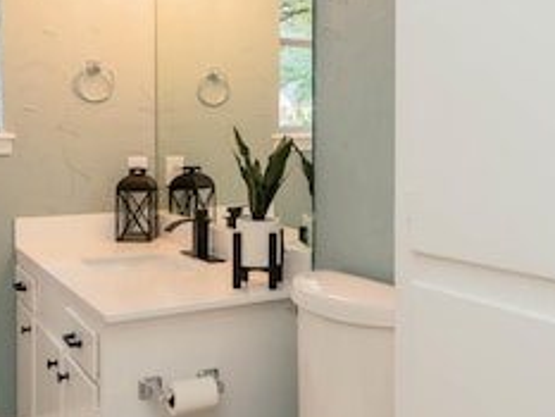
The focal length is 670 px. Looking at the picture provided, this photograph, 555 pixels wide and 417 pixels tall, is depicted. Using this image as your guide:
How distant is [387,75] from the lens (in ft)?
5.13

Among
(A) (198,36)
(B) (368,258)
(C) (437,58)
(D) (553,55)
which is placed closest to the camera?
(D) (553,55)

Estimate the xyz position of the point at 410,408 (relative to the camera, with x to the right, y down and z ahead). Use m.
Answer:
(0.22, 0.31, 1.08)

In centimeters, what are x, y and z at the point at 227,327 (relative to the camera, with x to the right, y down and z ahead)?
(-12, 30, 176)

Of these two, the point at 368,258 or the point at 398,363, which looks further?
the point at 368,258

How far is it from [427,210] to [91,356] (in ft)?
3.42

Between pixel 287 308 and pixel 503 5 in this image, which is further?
pixel 287 308

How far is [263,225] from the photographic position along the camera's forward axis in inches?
73.5

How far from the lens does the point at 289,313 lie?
1854 millimetres

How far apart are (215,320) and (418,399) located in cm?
78

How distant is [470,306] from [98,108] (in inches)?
83.1

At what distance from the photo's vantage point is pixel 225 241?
227cm

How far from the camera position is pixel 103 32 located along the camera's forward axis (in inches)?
106

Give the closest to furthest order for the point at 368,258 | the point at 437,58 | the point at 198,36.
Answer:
the point at 437,58 → the point at 368,258 → the point at 198,36

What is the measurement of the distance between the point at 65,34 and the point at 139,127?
1.54ft

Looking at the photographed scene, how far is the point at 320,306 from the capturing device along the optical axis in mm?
1459

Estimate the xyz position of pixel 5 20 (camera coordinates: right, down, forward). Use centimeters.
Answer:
(-102, -72, 251)

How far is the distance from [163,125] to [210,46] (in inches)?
21.0

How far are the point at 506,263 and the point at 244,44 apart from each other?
4.76 ft

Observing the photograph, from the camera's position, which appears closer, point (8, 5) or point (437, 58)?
point (437, 58)

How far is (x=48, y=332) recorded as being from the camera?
217 cm

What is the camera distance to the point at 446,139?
965 millimetres

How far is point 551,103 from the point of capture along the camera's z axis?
31.3 inches
